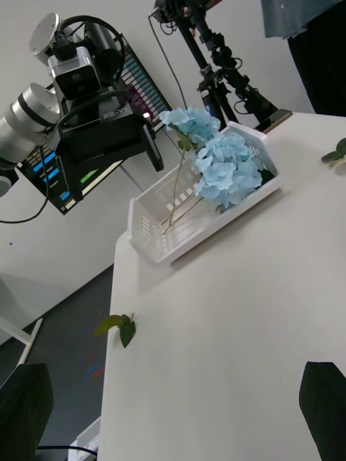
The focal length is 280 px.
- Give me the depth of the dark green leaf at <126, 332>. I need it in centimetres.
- Approx. 58 cm.
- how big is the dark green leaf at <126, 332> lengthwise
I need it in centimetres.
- Approx. 5 cm.
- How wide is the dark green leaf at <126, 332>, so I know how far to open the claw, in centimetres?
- Approx. 3 cm.
